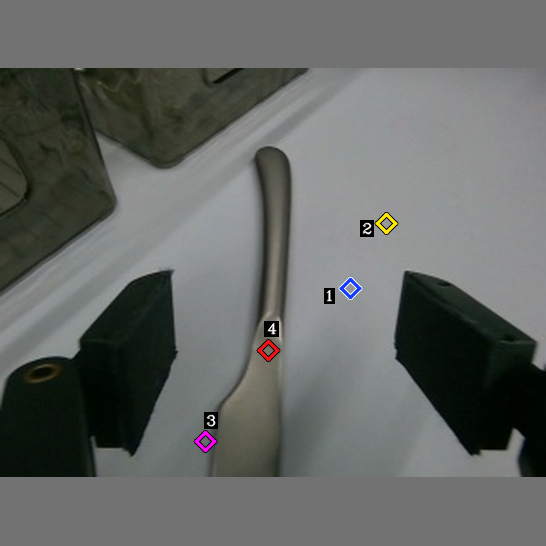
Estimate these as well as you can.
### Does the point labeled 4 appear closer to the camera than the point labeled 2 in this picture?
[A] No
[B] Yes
B

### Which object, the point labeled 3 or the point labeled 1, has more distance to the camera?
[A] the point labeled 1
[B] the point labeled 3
A

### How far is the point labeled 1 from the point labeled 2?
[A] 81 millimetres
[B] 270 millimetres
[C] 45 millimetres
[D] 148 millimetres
C

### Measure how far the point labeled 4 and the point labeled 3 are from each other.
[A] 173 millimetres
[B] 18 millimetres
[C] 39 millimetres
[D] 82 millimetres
C

